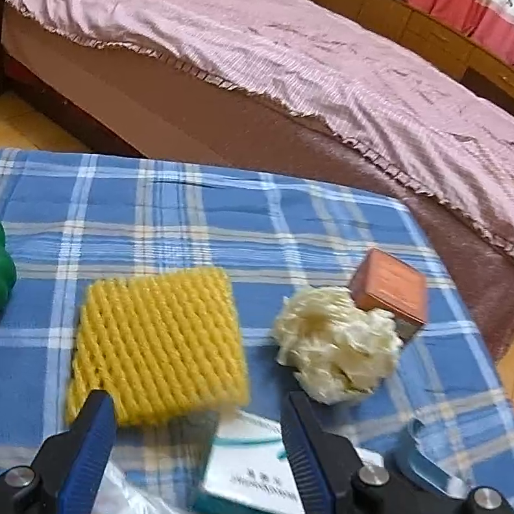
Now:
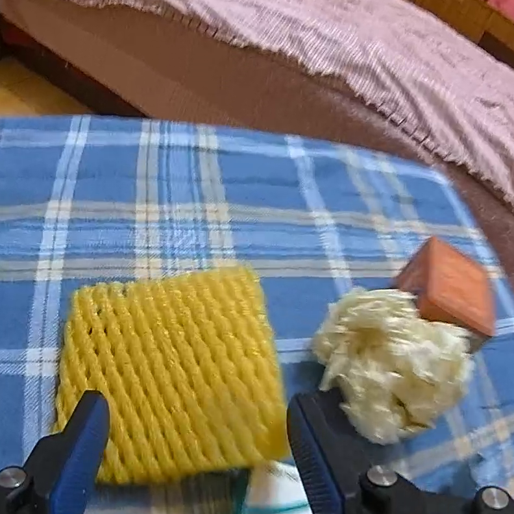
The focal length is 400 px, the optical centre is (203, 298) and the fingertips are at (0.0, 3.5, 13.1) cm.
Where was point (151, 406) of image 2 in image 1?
[146, 363]
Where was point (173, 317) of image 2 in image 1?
[164, 302]
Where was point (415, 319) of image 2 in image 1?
[352, 307]
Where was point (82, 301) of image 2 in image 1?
[95, 290]
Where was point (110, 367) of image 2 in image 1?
[115, 337]
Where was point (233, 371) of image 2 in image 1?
[208, 339]
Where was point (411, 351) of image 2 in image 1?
[346, 328]
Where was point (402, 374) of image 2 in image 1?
[339, 346]
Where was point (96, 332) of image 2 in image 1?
[105, 312]
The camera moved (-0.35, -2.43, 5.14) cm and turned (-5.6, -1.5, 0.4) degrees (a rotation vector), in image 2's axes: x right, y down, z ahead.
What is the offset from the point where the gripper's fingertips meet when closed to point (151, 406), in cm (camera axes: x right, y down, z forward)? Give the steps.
Match in image 1: (146, 363)
Lens distortion: small
With the camera's turn undone = (146, 363) rotated by (5.6, 1.5, -0.4) degrees = (158, 324)
Parallax in y = 324 - 406 = -82 px
Pixels from centre = 324 - 298 = 26 px
Depth = (focal length * move down - pixels from centre * move ahead) / parallax = (400 * (-2.43) - 26 * 5.14) / (-82) = (-972 - 133.64) / (-82) = -1105.64 / (-82) = 13.5 cm
Right of the camera: about -1.8 cm
Down from the camera: about 3.8 cm
Offset = (right, down, depth) - fingertips = (-1.8, 3.8, 13.5) - (0.0, 3.5, 13.1) = (-1.8, 0.3, 0.4) cm
Between the fingers? yes
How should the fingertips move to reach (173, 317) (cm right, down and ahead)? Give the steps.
Match in image 1: (164, 302)
Lens distortion: small
With the camera's turn undone = (164, 302) rotated by (5.6, 1.5, -0.4) degrees = (174, 263)
Parallax in y = 263 - 317 = -54 px
Pixels from centre = 263 - 298 = -35 px
Depth = (focal length * move down - pixels from centre * move ahead) / parallax = (400 * (-2.43) - (-35) * 5.14) / (-54) = (-972 - (-179.9)) / (-54) = -792.1 / (-54) = 14.7 cm
Right of the camera = (x - centre x) * depth / focal length = (173 - 203) * 14.7 / 400 = -1.1 cm
Down from the camera = (y - centre y) * depth / focal length = (317 - 298) * 14.7 / 400 = 0.7 cm
Offset = (right, down, depth) - fingertips = (-1.1, 0.7, 14.7) - (0.0, 3.5, 13.1) = (-1.1, -2.8, 1.6) cm
Between the fingers? no
